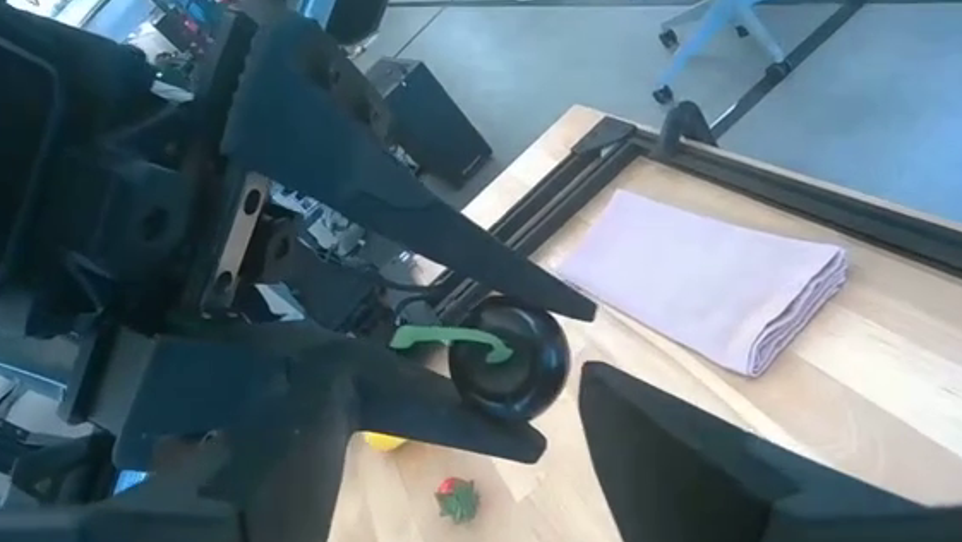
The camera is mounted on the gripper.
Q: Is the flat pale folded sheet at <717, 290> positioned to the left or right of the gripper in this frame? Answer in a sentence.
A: The lateral correction needed for the flat pale folded sheet at <717, 290> is to the right.
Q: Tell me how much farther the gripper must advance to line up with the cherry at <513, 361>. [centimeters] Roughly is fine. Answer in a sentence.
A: The gripper's remaining advance to be level with the cherry at <513, 361> is 1 cm.
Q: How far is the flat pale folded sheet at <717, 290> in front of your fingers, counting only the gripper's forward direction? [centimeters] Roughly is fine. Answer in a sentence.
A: The approach-axis offset between the TCP and the flat pale folded sheet at <717, 290> is 33 cm.
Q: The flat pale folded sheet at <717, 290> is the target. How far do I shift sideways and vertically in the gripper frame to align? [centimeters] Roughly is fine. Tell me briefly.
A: It's 23 cm right and 10 cm down.
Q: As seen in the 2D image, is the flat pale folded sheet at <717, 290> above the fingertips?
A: Yes.
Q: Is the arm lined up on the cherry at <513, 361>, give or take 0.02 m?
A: Yes.
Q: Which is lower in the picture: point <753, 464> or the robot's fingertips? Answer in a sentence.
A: Point <753, 464> is lower in the picture.
